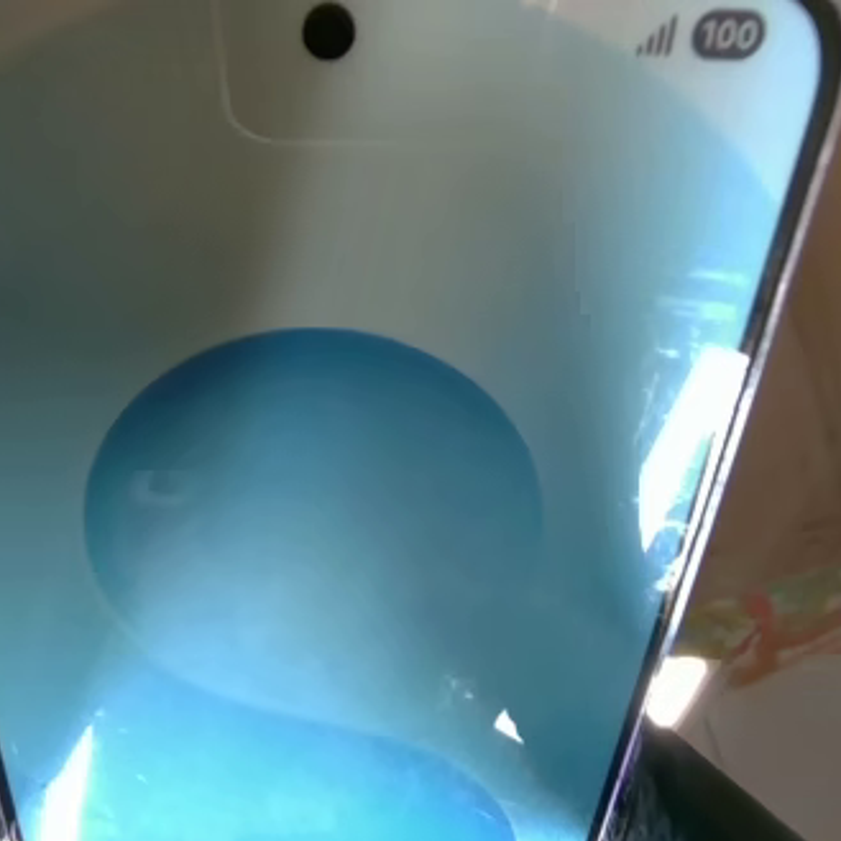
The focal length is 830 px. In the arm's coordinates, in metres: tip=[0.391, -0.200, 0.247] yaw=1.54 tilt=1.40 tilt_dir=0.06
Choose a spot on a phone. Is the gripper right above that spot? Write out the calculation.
Phone: pixel (313, 512)
Where the gripper would land: (305, 755)
Error right in the image ~ 0.016 m
Error up in the image ~ 0.013 m
Image right, in the arm's axes = (cos(yaw), sin(yaw)) = (cos(1.54), sin(1.54)) = (0.031, 1.000)
Image up, in the arm's axes = (-sin(yaw), cos(yaw)) = (-1.000, 0.031)
Move = error right * image right + error up * image up = 0.016 * (0.031, 1.000) + 0.013 * (-1.000, 0.031) = (-0.013, 0.016) m
Target = tip + move = (0.391, -0.200) + (-0.013, 0.016) = (0.378, -0.184) m
Length of the move = sqrt((-0.013)**2 + 0.016**2) = 0.021 m
Lined up (within 0.02 m)? 0.021 >= 0.02, so no
